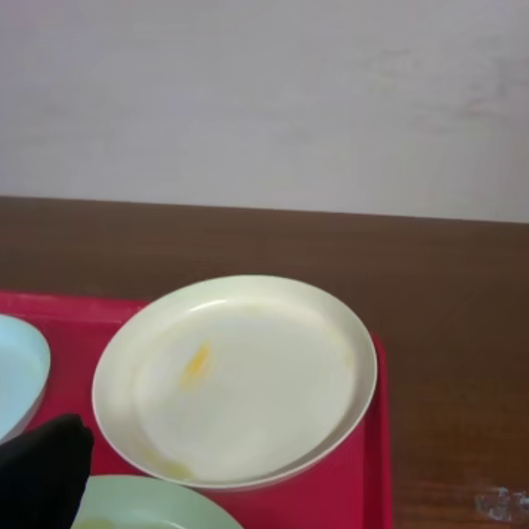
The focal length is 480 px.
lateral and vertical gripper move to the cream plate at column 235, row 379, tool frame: left 6 cm / down 14 cm
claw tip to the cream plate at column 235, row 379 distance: 25 cm
